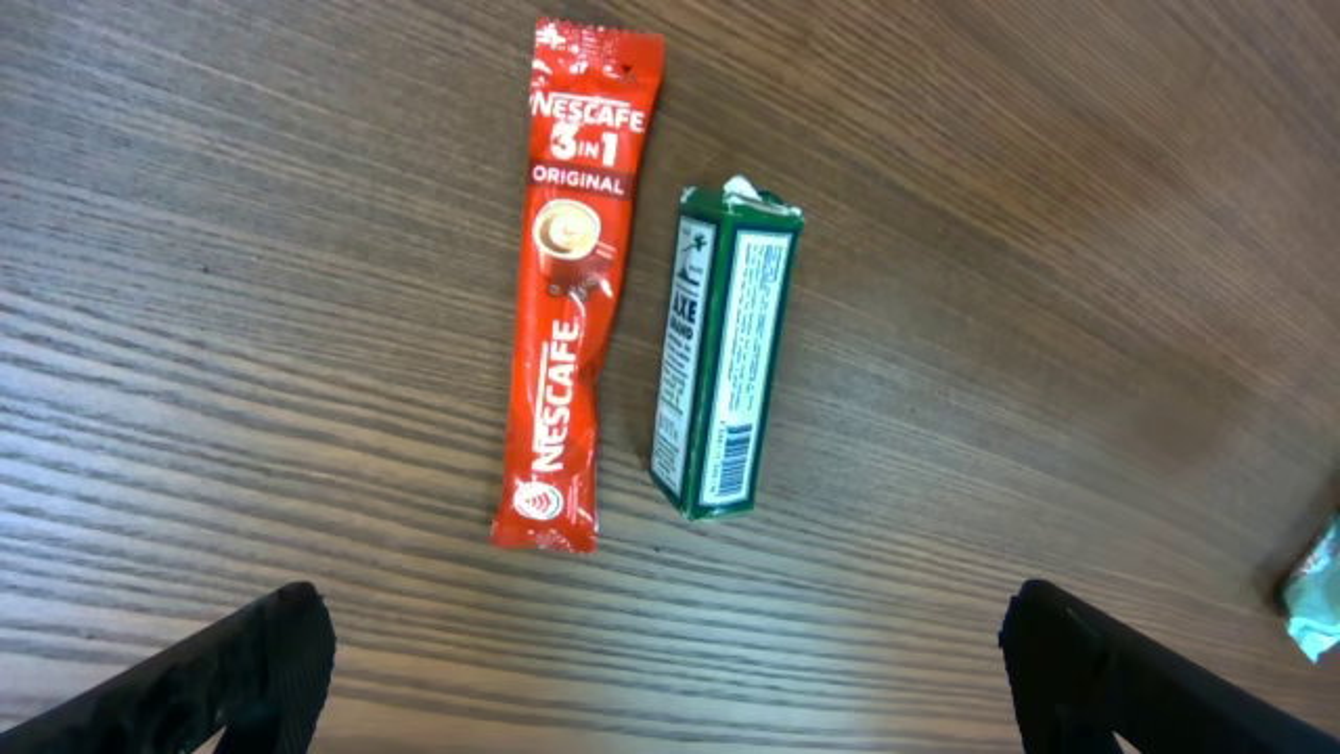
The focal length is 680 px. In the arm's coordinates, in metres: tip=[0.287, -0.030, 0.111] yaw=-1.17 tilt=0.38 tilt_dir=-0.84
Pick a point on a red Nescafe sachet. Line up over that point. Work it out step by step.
Red Nescafe sachet: at (564, 294)
Going straight down, the gripper lands at: (529, 369)
Offset right in the image ≈ 0.011 m
Offset up in the image ≈ 0.021 m
Image right, in the arm's axes = (cos(yaw), sin(yaw)) = (cos(-1.17), sin(-1.17)) = (0.390, -0.921)
Image up, in the arm's axes = (-sin(yaw), cos(yaw)) = (0.921, 0.390)
Move = offset right · image right + offset up · image up = 0.011 · (0.390, -0.921) + 0.021 · (0.921, 0.390) = (0.024, -0.002) m
New position = tip + move = (0.287, -0.030) + (0.024, -0.002) = (0.311, -0.032) m
Distance to move = √(0.024² + (-0.002)²) = 0.024 m
Lined up already (within 0.02 m)? 0.024 ≥ 0.02, so no
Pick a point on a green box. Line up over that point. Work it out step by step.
Green box: at (719, 359)
Going straight down, the gripper lands at: (529, 369)
Offset right in the image ≈ 0.050 m
Offset up in the image ≈ 0.005 m
Image right, in the arm's axes = (cos(yaw), sin(yaw)) = (cos(-1.17), sin(-1.17)) = (0.390, -0.921)
Image up, in the arm's axes = (-sin(yaw), cos(yaw)) = (0.921, 0.390)
Move = offset right · image right + offset up · image up = 0.050 · (0.390, -0.921) + 0.005 · (0.921, 0.390) = (0.024, -0.044) m
New position = tip + move = (0.287, -0.030) + (0.024, -0.044) = (0.311, -0.074) m
Distance to move = √(0.024² + (-0.044)²) = 0.050 m
Lined up already (within 0.02 m)? 0.050 ≥ 0.02, so no
